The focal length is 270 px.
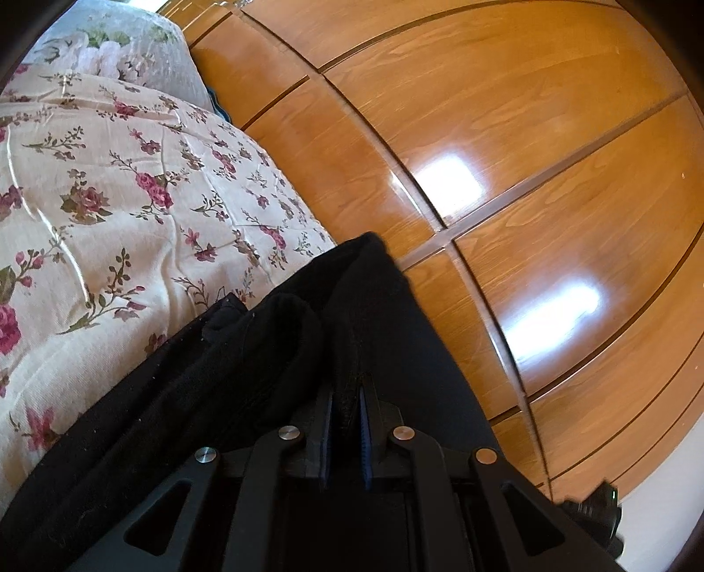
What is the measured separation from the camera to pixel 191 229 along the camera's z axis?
0.13 meters

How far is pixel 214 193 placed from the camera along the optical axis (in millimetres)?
174

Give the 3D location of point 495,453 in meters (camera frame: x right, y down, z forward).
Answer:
(0.044, 0.043, 0.063)

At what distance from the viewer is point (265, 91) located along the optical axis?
0.38 m

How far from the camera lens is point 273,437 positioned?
7.1 centimetres

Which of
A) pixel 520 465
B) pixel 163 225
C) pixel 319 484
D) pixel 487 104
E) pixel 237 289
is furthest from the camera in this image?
pixel 520 465

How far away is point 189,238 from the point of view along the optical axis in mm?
128

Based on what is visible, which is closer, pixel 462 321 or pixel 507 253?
pixel 507 253

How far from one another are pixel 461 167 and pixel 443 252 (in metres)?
0.15

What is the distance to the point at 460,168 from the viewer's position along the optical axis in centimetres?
37.3

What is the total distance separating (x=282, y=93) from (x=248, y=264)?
0.42 meters

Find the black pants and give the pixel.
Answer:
(273, 352)

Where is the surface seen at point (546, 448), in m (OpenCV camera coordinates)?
(0.521, 0.368, 0.488)

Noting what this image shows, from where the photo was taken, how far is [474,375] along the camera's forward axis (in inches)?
18.51

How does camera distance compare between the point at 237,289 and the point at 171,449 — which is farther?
the point at 237,289

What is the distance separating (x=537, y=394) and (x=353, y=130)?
63.2 cm

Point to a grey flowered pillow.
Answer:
(128,49)

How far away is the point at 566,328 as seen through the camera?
0.41 meters

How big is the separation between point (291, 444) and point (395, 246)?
0.40 meters
